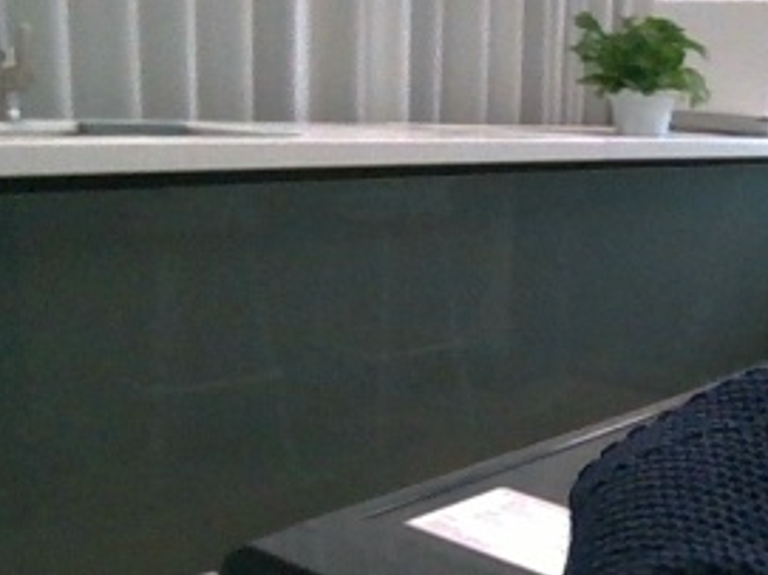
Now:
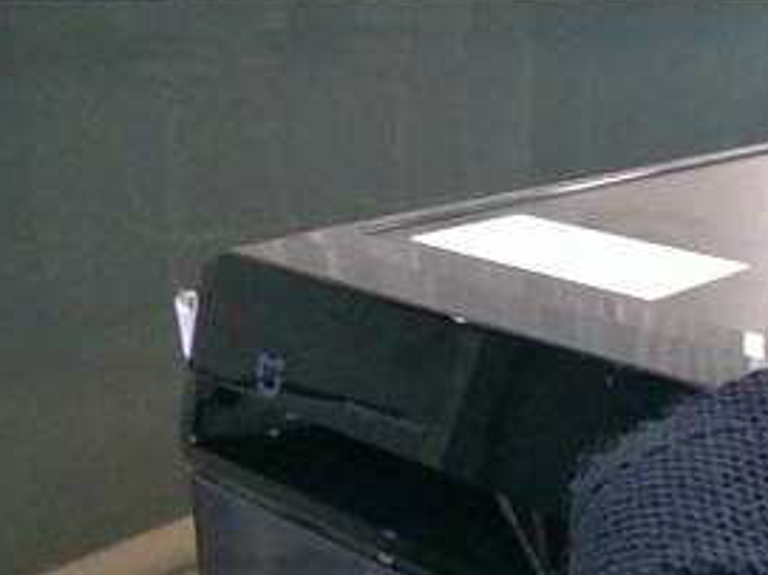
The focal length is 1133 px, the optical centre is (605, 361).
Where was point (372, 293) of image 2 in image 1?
out of view
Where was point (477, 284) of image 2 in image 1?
out of view
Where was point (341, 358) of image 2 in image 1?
out of view
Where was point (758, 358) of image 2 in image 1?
out of view
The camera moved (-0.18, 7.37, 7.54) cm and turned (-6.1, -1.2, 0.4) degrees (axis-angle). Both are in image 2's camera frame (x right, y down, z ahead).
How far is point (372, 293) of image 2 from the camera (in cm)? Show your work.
Match in image 1: out of view, so can't triangulate
Depth by eye: about 39.8 cm
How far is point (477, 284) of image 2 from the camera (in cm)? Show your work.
Match in image 1: out of view, so can't triangulate
Depth by eye: about 42.1 cm
